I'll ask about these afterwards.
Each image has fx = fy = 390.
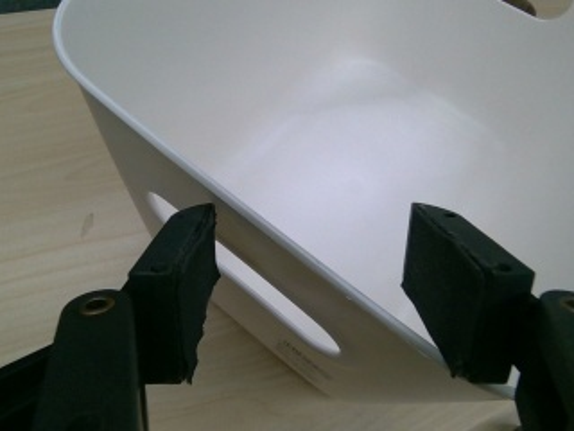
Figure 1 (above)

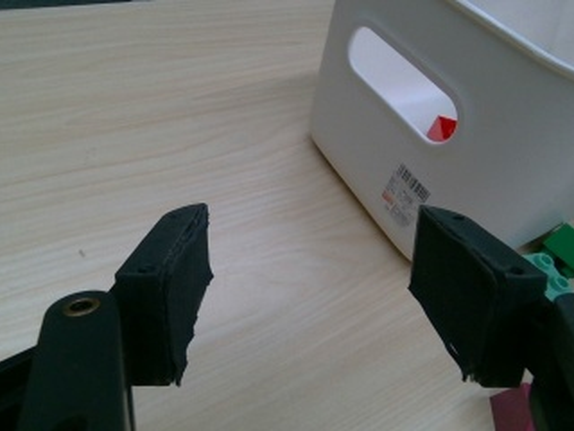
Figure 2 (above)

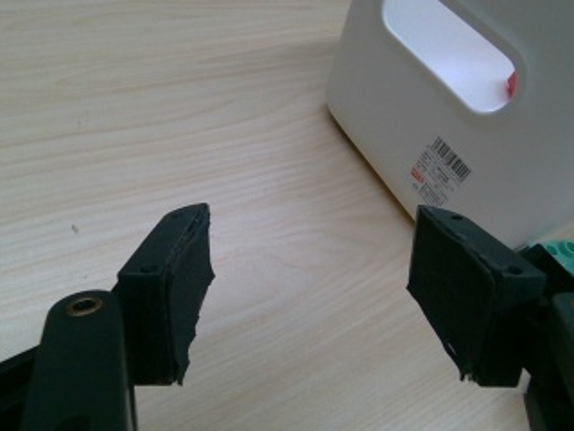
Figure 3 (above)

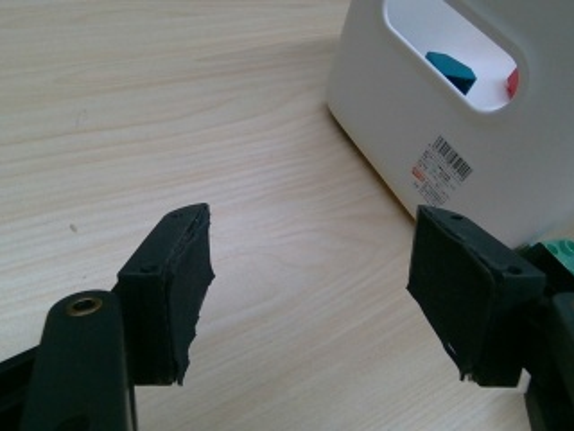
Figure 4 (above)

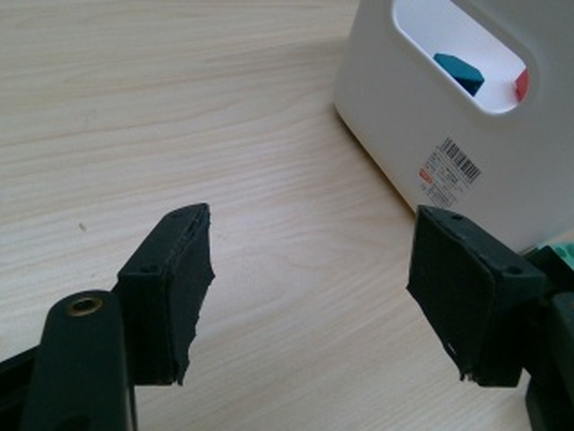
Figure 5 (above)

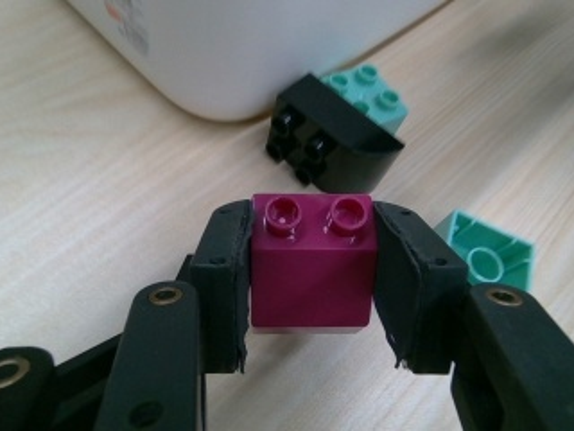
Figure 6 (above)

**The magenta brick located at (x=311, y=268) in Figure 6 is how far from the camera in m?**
I'd estimate 0.093 meters.

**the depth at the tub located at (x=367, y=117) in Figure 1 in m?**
Depth: 0.299 meters.

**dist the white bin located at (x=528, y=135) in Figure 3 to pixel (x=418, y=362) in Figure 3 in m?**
The distance is about 0.116 meters.

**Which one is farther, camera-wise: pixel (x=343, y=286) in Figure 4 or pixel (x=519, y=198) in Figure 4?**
Pixel (x=343, y=286) in Figure 4 is further away.

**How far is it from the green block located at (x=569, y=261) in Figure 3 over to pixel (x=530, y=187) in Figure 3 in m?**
Roughly 0.091 meters in a straight line.

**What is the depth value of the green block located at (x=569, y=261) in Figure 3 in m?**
Close to 0.229 meters.

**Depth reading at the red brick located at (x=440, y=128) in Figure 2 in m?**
Depth: 0.315 meters.

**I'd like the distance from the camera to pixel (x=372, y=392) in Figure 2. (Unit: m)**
Close to 0.203 meters.

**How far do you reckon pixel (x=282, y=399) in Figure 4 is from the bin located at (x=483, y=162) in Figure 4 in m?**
The distance is about 0.140 meters.

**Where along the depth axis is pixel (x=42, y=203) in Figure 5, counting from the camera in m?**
0.199 meters from the camera.

